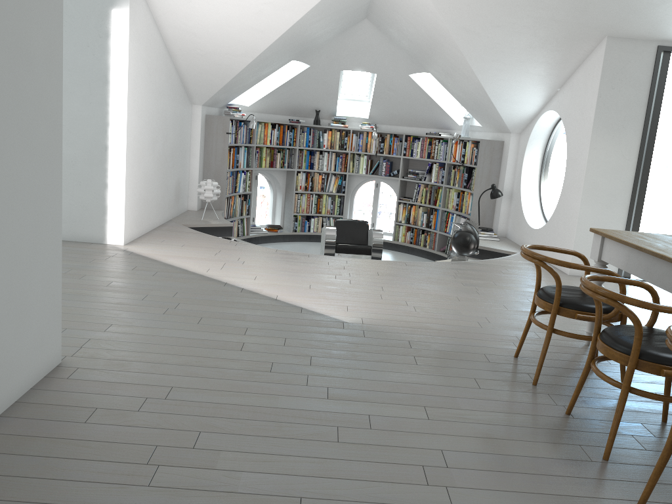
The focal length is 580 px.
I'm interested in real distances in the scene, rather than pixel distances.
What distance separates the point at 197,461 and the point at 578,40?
18.1 feet

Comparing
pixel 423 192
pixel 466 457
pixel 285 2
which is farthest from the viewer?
pixel 423 192

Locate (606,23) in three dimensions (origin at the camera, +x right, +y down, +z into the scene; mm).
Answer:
(2595, -2030, 5589)

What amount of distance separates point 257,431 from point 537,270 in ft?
6.42

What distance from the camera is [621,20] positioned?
5533mm

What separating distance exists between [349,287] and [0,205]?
3036mm

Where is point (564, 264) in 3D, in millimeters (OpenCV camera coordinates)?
(1206, 160, 3075)

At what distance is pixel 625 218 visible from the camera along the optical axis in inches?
240

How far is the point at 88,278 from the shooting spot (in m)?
4.51

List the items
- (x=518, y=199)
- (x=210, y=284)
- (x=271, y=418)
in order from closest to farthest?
(x=271, y=418)
(x=210, y=284)
(x=518, y=199)

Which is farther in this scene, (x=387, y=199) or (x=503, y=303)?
(x=387, y=199)

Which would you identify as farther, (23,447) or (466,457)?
(466,457)

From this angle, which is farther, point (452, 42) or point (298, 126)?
point (298, 126)

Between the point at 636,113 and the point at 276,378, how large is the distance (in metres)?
4.85

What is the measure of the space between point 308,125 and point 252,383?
24.6ft

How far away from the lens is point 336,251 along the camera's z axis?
811 cm

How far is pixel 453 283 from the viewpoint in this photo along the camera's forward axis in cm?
537

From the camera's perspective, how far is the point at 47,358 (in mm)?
2831

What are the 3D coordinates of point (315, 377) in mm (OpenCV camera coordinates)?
(-110, 755, 3083)

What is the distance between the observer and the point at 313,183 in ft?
33.5

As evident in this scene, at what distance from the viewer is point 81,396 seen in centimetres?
266

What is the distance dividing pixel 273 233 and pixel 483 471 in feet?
25.9

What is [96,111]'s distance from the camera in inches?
217
